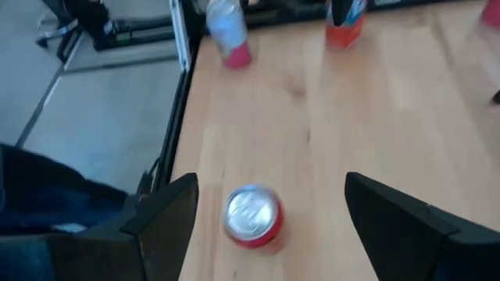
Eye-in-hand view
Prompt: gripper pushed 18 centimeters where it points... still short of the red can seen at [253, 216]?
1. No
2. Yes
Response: 1

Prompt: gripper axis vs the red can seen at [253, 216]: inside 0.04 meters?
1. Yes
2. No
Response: 2

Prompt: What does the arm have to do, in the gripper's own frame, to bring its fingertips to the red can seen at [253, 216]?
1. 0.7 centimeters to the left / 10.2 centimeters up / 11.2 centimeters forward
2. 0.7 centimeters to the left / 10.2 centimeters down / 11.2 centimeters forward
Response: 2

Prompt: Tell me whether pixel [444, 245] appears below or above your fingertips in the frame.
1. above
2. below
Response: 2

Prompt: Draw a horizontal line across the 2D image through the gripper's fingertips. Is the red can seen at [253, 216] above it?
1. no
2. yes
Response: 1

